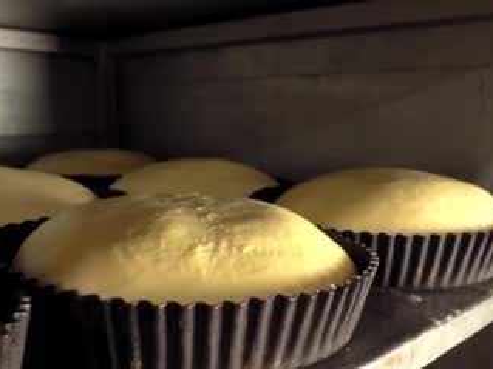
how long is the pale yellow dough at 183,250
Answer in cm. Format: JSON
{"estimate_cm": 20.3}

